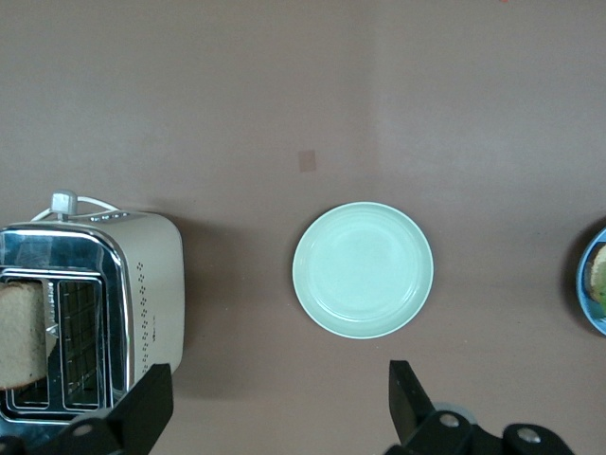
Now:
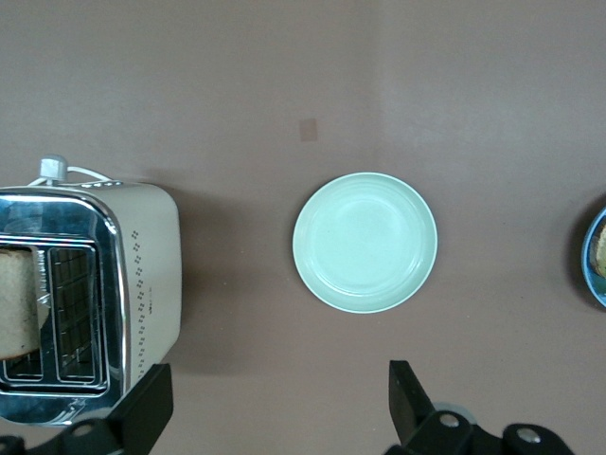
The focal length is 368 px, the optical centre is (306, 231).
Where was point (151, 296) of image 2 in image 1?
[155, 324]
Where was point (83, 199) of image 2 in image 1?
[91, 234]
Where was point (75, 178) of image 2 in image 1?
[84, 208]
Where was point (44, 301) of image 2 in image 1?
[52, 331]
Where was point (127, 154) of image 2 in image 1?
[133, 184]
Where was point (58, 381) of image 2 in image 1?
[63, 409]
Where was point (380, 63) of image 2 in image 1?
[375, 98]
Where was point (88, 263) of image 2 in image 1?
[95, 295]
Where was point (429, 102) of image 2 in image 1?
[423, 134]
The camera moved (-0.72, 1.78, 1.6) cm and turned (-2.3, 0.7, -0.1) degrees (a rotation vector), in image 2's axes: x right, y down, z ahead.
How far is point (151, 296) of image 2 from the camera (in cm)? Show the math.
Same point in image 1: (155, 324)
Lens distortion: small
Without the rotation = (155, 324) rotated by (2.3, -0.7, 0.1) degrees = (151, 309)
Shift in y = 309 - 296 = 13 px
Pixels from centre = 309 - 231 = 78 px
Depth = (focal length * move down - pixels from centre * move ahead) / shift = (368 * 1.78 - 78 * 1.6) / 13 = (655.04 - 124.8) / 13 = 530.24 / 13 = 40.8 cm
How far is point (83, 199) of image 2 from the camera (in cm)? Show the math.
Same point in image 1: (91, 234)
Lens distortion: small
Without the rotation = (91, 234) rotated by (2.3, -0.7, 0.1) degrees = (85, 219)
Shift in y = 219 - 199 = 20 px
Pixels from centre = 219 - 231 = -12 px
Depth = (focal length * move down - pixels from centre * move ahead) / shift = (368 * 1.78 - (-12) * 1.6) / 20 = (655.04 - (-19.2)) / 20 = 674.24 / 20 = 33.7 cm
